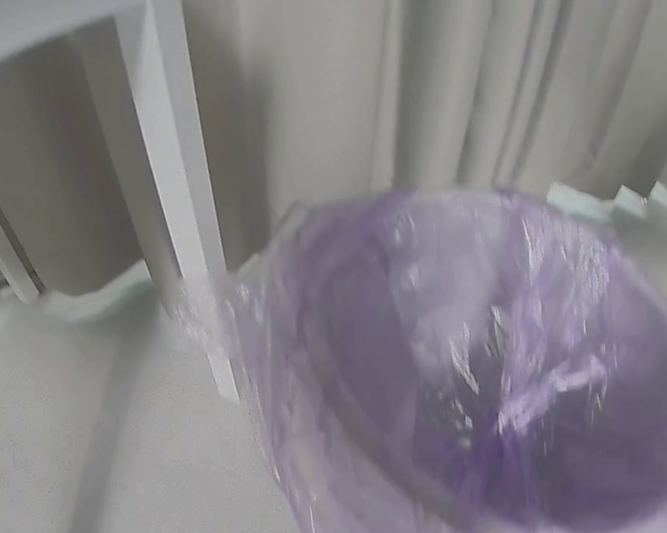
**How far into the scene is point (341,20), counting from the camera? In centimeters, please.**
The camera is 35.2 centimeters from point (341,20).

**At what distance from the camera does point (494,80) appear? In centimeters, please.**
Looks like 43.7 centimeters.

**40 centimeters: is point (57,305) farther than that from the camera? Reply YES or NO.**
YES

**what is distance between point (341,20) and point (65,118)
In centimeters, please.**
Straight line: 28.3 centimeters.

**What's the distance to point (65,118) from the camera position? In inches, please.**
It's 14.1 inches away.

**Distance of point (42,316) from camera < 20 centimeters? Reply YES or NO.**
NO

